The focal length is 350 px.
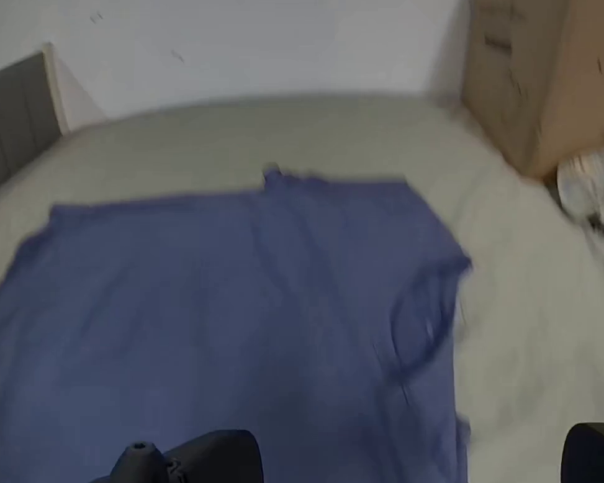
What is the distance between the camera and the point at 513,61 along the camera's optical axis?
53.4cm

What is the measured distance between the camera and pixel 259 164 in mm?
607

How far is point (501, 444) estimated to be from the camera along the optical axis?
194 millimetres

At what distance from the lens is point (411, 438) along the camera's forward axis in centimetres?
21.4

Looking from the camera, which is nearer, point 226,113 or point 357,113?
point 357,113

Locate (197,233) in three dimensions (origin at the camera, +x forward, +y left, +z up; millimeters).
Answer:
(463, 139, 12)

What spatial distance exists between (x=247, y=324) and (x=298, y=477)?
15.1 cm

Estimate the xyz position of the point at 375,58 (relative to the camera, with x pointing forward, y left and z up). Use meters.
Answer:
(0.983, -0.191, 0.563)

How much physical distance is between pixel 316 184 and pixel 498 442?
15.43 inches

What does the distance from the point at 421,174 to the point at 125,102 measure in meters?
1.148

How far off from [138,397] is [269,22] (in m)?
1.042

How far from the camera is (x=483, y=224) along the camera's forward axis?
40.5 cm

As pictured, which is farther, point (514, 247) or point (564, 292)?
point (514, 247)

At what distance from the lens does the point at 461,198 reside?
46.1cm

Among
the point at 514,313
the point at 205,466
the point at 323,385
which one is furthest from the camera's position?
the point at 514,313

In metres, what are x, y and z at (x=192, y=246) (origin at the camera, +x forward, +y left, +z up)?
(0.441, 0.140, -0.005)

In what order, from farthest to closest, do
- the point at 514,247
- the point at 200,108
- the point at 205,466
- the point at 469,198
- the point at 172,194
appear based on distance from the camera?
1. the point at 200,108
2. the point at 172,194
3. the point at 469,198
4. the point at 514,247
5. the point at 205,466

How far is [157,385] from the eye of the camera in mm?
287

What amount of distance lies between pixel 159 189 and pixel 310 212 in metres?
0.298

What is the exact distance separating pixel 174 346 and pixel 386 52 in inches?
39.15

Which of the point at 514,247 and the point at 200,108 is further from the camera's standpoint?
the point at 200,108

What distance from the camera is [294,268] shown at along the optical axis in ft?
1.245

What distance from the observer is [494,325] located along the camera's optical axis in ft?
0.921
